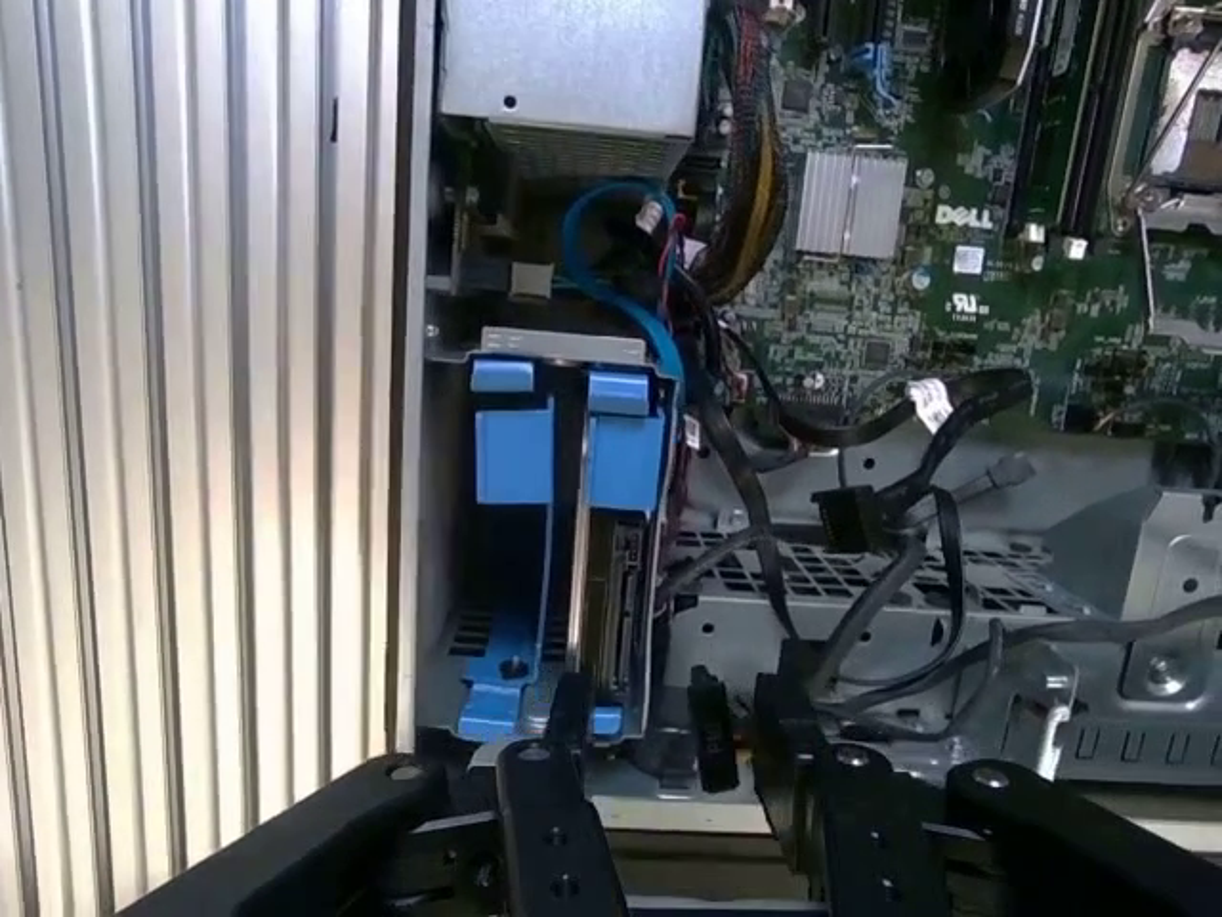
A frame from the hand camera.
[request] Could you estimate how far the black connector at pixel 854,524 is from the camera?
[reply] 16.1 centimeters
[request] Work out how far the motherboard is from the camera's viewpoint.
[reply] 33.7 centimeters
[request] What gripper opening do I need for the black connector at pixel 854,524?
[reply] 1.3 centimeters
